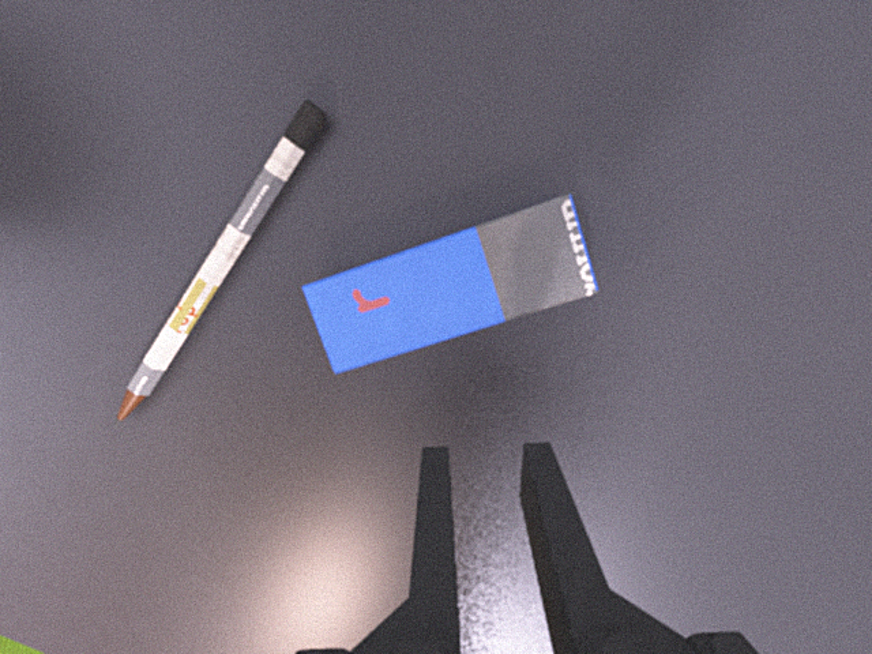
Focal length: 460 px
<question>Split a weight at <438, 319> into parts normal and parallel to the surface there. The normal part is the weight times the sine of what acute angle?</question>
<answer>90°</answer>
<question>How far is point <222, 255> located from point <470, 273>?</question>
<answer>78 mm</answer>
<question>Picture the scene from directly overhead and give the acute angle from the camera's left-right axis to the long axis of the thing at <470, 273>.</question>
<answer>19°</answer>
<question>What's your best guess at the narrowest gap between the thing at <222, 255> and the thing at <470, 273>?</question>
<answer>25 mm</answer>
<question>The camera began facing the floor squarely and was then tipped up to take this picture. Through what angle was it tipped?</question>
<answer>11°</answer>
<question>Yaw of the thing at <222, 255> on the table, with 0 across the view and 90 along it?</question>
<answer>53°</answer>
